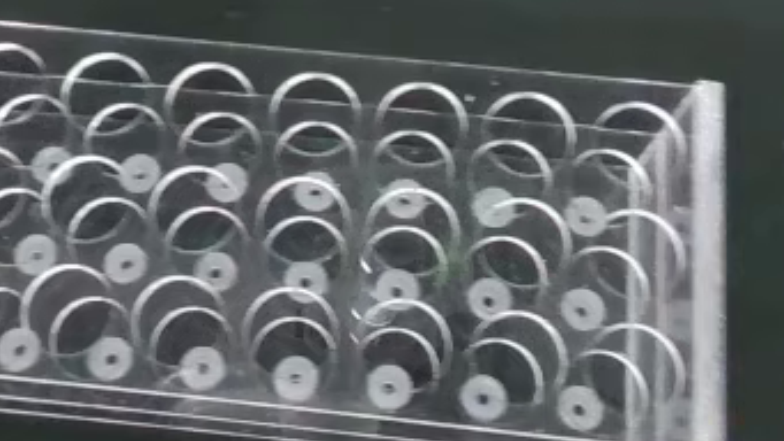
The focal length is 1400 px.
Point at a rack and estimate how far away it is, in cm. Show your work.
Pixel: (155, 228)
Edge pixels: (124, 419), (159, 37)
Size in the image = √((159 − 124)² + (419 − 37)²) = 384 px
Real size ≈ 10.0 cm
Depth = focal length × real size ÷ size in the image = 1400 × 10.0 ÷ 384 = 36.5 cm
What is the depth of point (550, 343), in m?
0.362
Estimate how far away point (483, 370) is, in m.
0.360
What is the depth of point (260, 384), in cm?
35.9
